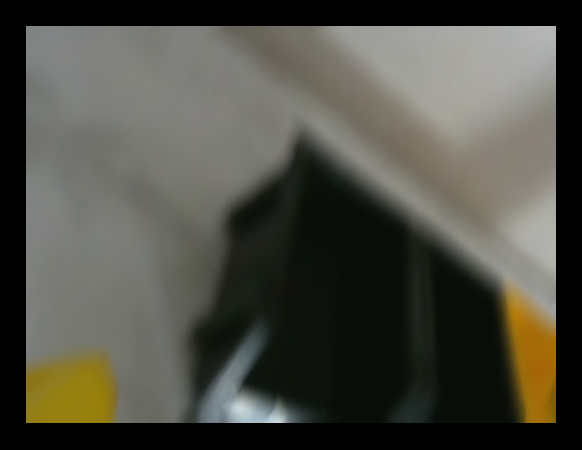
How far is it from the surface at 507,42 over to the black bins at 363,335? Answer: 12.1 inches.
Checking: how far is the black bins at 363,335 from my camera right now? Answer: 12.5 inches.
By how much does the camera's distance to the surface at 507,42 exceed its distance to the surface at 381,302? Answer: 3.7 inches.
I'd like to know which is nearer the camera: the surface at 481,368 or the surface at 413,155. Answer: The surface at 481,368.
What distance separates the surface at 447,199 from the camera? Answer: 23.4 inches.
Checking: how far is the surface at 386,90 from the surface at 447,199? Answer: 7.7 inches.
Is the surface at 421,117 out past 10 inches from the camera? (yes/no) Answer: Yes.
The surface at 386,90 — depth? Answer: 18.7 inches.
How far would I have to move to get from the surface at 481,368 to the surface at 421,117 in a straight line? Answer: 10.7 inches.
